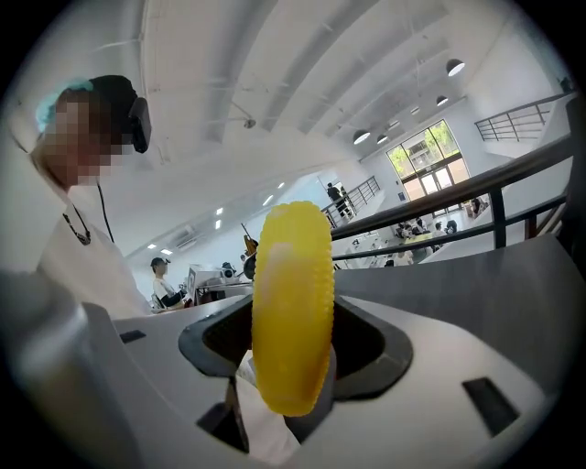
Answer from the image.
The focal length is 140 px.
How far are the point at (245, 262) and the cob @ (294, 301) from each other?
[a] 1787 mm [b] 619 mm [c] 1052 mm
[c]
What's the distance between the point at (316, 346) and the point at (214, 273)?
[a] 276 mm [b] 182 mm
[a]
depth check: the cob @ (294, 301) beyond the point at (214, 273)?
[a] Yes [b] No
[b]
